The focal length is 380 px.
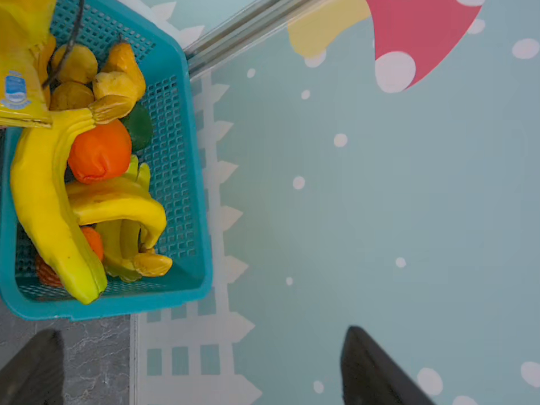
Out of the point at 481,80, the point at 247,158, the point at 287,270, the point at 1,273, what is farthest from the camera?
the point at 247,158

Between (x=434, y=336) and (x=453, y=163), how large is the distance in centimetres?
14.1

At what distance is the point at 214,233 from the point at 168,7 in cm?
29.5

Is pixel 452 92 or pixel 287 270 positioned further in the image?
pixel 287 270

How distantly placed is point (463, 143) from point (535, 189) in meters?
0.061

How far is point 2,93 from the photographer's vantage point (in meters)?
0.171

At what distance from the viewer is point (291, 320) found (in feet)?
1.433

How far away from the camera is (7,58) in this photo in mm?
177

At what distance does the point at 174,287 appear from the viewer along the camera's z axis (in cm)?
45.2

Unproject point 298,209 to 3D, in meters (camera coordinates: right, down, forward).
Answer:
(0.028, 0.005, 0.454)

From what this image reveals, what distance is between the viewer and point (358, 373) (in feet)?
0.316

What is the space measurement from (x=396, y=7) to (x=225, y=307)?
1.246 feet

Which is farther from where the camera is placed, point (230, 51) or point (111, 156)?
point (230, 51)

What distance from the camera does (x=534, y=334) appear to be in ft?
1.116

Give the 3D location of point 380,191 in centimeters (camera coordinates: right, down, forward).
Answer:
(10.5, -1.4, 41.2)

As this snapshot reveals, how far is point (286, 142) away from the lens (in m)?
0.476

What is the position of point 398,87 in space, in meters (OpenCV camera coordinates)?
(0.131, -0.116, 0.419)

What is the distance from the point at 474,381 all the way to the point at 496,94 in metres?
0.224

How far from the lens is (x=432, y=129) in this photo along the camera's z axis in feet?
1.301

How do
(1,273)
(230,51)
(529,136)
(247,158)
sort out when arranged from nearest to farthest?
(1,273) < (529,136) < (247,158) < (230,51)

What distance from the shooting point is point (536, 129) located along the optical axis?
357 mm

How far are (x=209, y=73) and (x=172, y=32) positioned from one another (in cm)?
8.3

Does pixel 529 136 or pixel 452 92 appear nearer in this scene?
pixel 529 136
